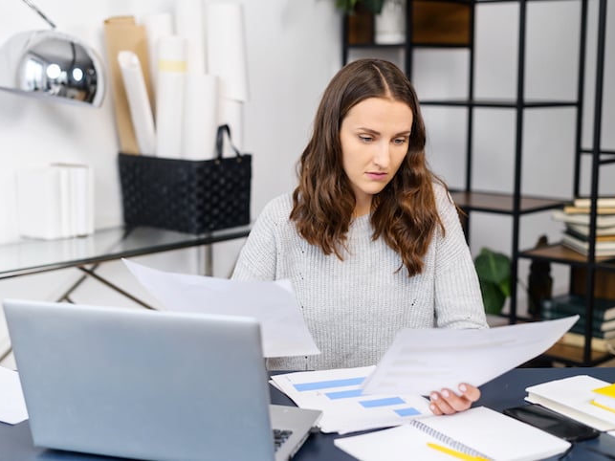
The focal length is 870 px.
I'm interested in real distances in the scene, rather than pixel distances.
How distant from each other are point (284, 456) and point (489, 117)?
10.0 feet

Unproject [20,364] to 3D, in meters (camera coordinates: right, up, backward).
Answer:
(-0.38, -0.18, -1.17)

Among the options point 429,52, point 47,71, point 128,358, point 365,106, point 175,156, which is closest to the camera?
point 128,358

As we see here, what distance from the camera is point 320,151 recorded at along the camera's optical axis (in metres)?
1.80

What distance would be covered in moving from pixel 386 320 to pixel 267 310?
1.93ft

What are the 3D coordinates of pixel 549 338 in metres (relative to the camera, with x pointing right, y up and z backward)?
(0.35, -0.16, -1.27)

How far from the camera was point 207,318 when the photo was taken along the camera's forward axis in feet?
3.42

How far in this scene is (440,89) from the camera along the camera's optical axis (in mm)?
3756

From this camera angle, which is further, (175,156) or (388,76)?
(175,156)

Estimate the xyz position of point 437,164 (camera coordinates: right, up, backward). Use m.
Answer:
(0.57, 0.29, -3.81)

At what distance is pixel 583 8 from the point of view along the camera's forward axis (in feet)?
10.4

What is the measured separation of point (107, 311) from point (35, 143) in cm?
155

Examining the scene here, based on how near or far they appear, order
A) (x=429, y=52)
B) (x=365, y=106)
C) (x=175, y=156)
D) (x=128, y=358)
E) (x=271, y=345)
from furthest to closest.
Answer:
(x=429, y=52)
(x=175, y=156)
(x=365, y=106)
(x=271, y=345)
(x=128, y=358)

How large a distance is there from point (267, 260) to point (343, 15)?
181cm

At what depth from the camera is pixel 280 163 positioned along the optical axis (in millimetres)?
3257

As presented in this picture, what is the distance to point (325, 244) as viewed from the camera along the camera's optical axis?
5.97 feet

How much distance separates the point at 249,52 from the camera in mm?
3056

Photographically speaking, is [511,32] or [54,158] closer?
[54,158]

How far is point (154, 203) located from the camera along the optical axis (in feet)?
8.61

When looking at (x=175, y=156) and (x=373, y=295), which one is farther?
(x=175, y=156)

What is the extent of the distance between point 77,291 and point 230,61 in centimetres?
84

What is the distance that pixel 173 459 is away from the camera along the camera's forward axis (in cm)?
115

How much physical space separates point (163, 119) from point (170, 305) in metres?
1.27
